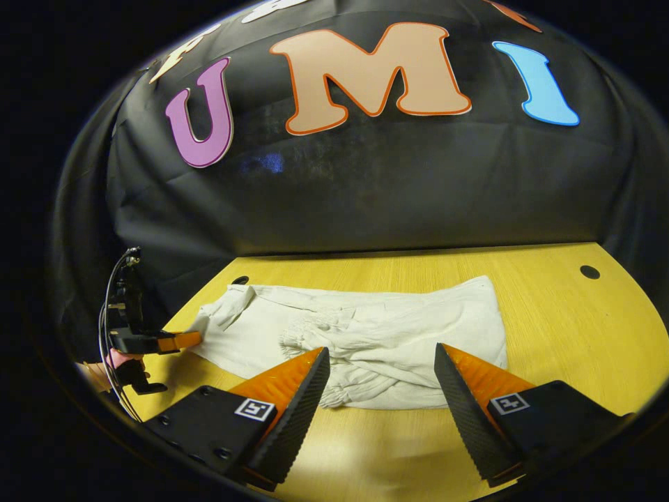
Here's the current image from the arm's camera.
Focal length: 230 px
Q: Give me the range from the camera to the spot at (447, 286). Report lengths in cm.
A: 37.8 centimeters
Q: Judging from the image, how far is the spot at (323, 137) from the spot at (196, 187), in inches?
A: 14.2 inches
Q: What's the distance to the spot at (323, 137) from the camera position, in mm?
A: 395 millimeters
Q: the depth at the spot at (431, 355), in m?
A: 0.212 meters
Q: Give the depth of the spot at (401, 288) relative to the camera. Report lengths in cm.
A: 41.1 centimeters
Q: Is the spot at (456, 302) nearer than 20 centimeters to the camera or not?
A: Nope
